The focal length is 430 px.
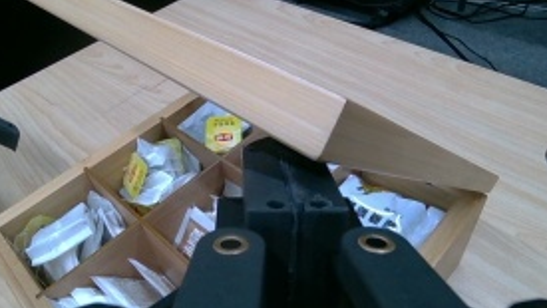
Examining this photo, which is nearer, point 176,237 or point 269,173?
point 269,173

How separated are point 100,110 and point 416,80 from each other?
34.5cm

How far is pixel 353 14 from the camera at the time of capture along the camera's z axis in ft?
5.877

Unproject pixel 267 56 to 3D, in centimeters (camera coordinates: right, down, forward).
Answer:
(-0.8, -11.8, 52.1)

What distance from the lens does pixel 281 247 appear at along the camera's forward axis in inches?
3.09

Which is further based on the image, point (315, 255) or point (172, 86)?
point (172, 86)

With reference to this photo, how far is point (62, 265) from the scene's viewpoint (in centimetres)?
26.1

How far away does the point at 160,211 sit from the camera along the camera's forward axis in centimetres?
27.2

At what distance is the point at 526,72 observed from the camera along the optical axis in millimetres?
1566

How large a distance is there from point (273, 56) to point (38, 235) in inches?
13.32

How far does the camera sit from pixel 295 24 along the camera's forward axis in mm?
568

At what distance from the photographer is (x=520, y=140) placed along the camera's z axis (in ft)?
1.307

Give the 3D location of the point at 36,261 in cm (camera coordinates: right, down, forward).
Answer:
(-14.3, 6.5, 25.2)

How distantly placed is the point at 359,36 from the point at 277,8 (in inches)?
5.31

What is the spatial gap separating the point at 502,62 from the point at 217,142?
1.588 m

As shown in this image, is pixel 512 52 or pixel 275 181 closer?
pixel 275 181

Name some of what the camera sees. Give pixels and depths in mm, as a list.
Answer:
- tea bags (154, 165): 311 mm

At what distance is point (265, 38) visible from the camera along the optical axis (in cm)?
55.0
